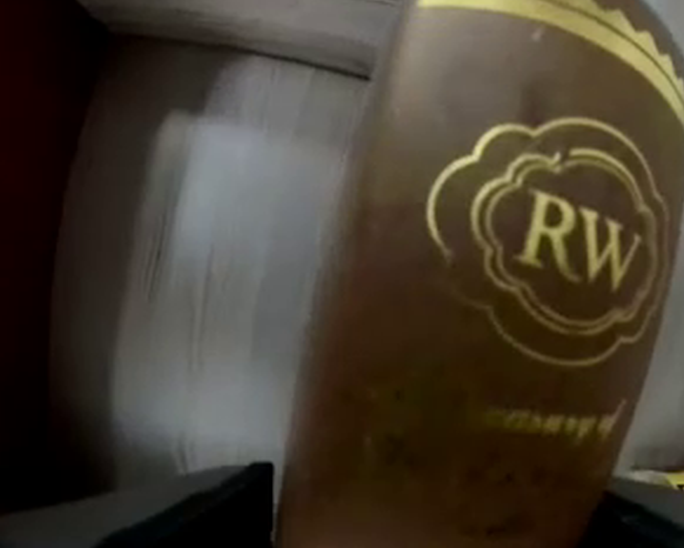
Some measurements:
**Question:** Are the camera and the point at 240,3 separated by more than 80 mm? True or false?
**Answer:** True.

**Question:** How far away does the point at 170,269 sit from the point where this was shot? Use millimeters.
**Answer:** 185 mm.

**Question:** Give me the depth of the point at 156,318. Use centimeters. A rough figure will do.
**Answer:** 19 cm.

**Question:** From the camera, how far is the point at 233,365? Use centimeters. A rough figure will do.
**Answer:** 19 cm.

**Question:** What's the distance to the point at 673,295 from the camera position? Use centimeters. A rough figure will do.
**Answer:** 20 cm.

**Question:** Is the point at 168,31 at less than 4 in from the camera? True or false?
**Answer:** False.

